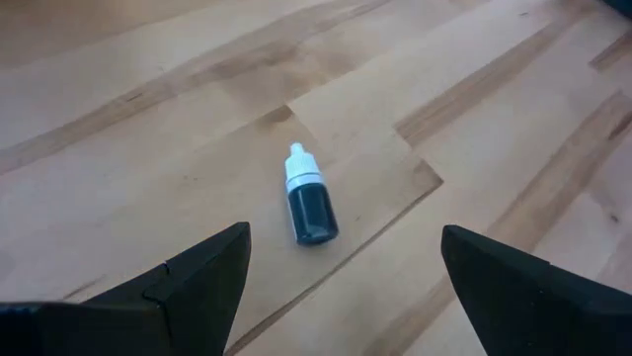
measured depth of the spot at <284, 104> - 17.7 centimetres
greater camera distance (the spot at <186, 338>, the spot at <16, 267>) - The spot at <16, 267>
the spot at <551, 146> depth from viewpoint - 20.1 centimetres
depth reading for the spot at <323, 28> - 21.0 centimetres
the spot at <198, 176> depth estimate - 15.0 centimetres
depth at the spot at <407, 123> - 18.8 centimetres
